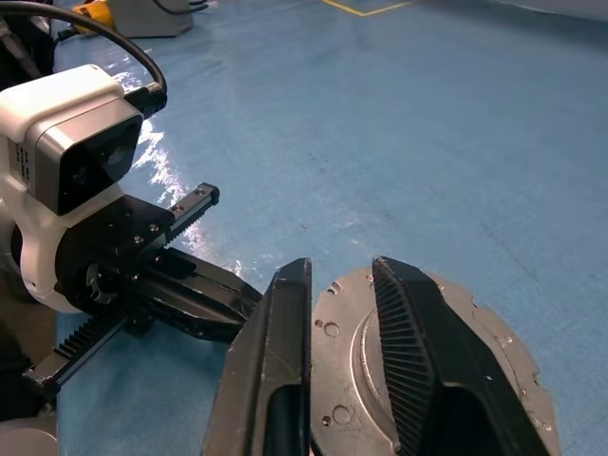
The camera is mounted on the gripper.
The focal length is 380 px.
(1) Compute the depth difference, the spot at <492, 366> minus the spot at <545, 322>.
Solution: -130 mm.
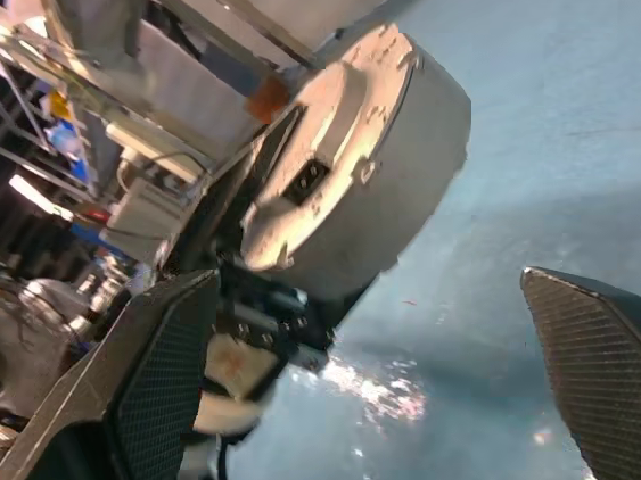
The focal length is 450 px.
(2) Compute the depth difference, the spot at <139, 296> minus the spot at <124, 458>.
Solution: 23 mm.
